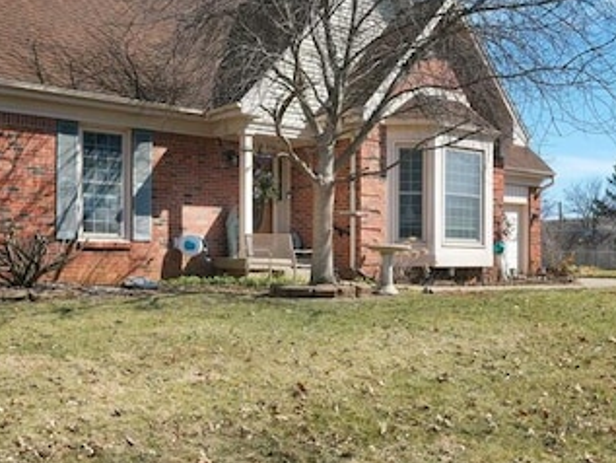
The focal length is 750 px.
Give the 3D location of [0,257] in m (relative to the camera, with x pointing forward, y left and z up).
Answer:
(11.59, 4.91, -0.42)

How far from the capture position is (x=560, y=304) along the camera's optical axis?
10.6 m

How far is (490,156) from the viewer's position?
52.7 ft

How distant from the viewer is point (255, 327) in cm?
861

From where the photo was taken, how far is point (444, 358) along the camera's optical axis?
7.60 metres

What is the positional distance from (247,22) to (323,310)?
468 centimetres

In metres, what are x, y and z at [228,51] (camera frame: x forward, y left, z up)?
(11.90, 1.27, 2.84)

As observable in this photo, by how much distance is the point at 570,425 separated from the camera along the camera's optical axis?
6.04 meters

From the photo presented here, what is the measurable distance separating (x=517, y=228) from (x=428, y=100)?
405 inches

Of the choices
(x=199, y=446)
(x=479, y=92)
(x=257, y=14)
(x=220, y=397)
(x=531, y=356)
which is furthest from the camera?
(x=479, y=92)

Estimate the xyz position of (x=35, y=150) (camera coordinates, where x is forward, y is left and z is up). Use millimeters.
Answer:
(12449, 4633, 1376)

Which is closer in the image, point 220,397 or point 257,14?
point 220,397

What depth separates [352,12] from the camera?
36.5 feet

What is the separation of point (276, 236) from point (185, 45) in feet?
12.6

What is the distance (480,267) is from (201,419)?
11.0 meters

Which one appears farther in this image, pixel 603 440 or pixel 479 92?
pixel 479 92

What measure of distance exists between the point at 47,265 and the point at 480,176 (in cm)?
887

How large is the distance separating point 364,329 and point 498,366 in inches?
67.5

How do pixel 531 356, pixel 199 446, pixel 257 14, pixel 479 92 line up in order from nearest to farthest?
pixel 199 446, pixel 531 356, pixel 257 14, pixel 479 92

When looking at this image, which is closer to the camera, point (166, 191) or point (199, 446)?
point (199, 446)

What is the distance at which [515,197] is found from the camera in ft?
72.1

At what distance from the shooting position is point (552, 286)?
1398cm

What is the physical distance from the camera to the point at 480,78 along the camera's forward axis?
1142 cm
